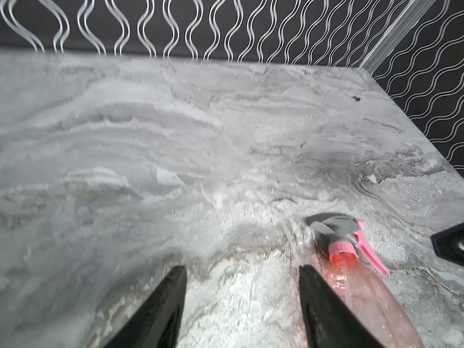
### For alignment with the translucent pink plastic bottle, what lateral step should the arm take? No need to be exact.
128 millimeters to the right

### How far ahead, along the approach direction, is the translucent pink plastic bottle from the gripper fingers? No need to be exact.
90 millimeters

